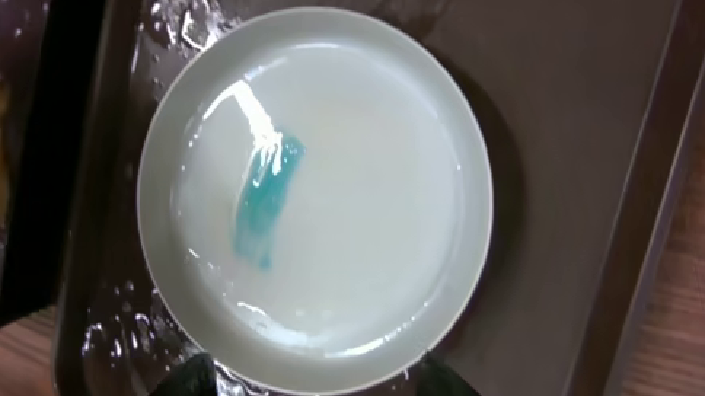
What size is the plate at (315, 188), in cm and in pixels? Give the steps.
Actual size ≈ 18.7 cm
Opposite edges: (314, 8), (314, 393)
Size in the image = 393 − 8 = 385 px
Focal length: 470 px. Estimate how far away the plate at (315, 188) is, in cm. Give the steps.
Distance from the camera = focal length × actual size ÷ size in the image = 470 × 18.7 ÷ 385 = 22.8 cm
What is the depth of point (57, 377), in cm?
30.2
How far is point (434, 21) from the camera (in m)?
0.222
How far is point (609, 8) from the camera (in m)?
0.196
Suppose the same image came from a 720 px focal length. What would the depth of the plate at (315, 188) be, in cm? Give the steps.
Distance from the camera = focal length × actual size ÷ size in the image = 720 × 18.7 ÷ 385 = 35.0 cm
